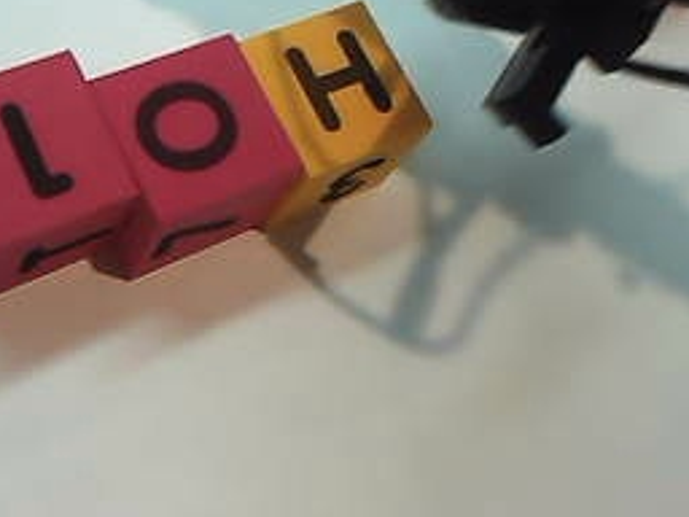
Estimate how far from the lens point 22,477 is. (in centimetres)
Its depth is about 36.2 centimetres.

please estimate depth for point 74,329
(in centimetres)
About 38.1 centimetres from the camera.

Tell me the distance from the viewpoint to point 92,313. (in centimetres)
38.5 centimetres.

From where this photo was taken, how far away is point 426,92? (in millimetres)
Roughly 456 millimetres.

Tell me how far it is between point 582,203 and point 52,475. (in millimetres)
approx 217 millimetres

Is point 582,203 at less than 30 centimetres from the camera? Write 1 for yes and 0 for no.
0

